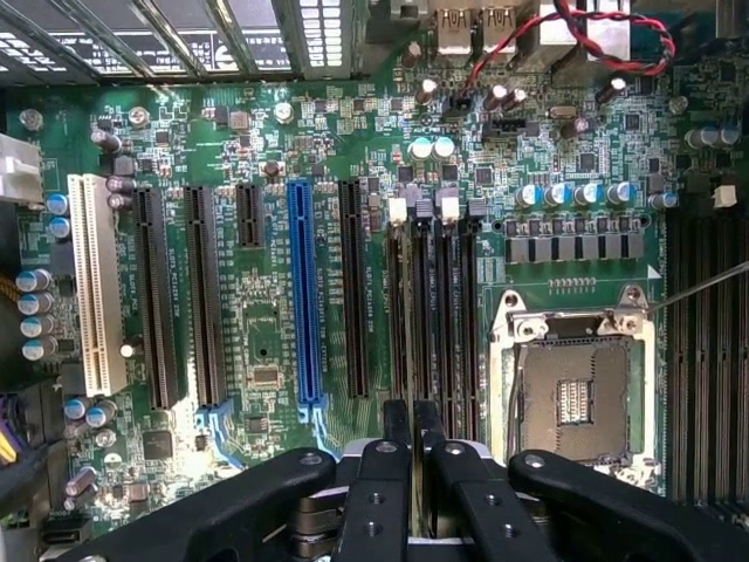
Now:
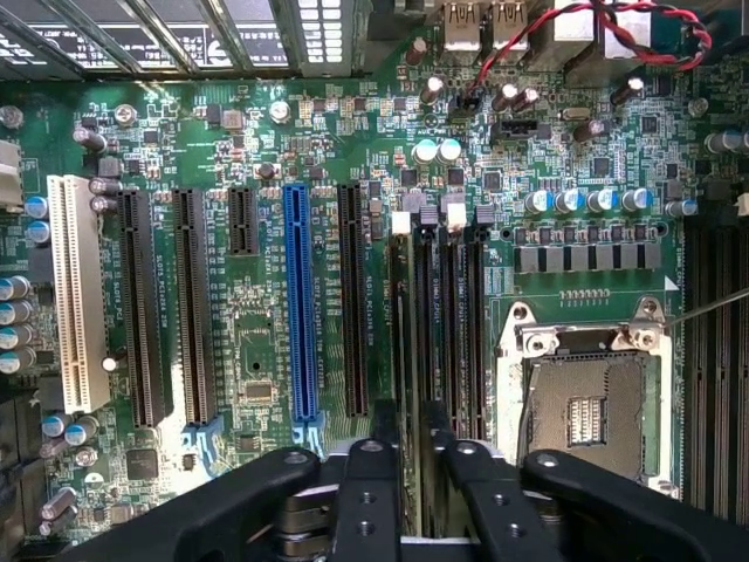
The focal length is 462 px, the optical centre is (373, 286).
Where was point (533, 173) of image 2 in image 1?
[522, 169]
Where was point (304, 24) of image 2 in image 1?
[307, 31]
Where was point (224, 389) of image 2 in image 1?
[233, 374]
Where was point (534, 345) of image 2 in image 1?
[524, 331]
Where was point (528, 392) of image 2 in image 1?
[519, 375]
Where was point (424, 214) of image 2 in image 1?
[419, 208]
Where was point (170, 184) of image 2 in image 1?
[181, 181]
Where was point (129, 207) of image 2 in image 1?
[143, 204]
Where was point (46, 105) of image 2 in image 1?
[64, 109]
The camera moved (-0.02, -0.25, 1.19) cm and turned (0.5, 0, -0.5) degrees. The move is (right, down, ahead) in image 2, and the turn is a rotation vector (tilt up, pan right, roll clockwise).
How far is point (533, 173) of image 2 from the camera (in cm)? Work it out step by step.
In image 1: (522, 169)
Lens distortion: small
Corrected for the turn = (522, 169) rotated by (-0.5, 0, 0.5) degrees = (523, 175)
Disparity in x = 523 - 533 = -10 px
Pixels from centre = 523 - 373 = 150 px
Depth = (focal length * move right - pixels from centre * move ahead) / disparity = (462 * (-0.02) - 150 * 1.19) / (-10) = (-9.24 - 178.5) / (-10) = -187.74 / (-10) = 18.8 cm
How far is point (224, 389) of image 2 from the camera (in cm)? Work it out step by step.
In image 1: (233, 374)
Lens distortion: small
Corrected for the turn = (233, 374) rotated by (-0.5, 0, 0.5) degrees = (232, 377)
Disparity in y = 377 - 389 = -12 px
Pixels from centre = 377 - 286 = 91 px
Depth = (focal length * move down - pixels from centre * move ahead) / disparity = (462 * (-0.25) - 91 * 1.19) / (-12) = (-115.5 - 108.29) / (-12) = -223.79 / (-12) = 18.6 cm
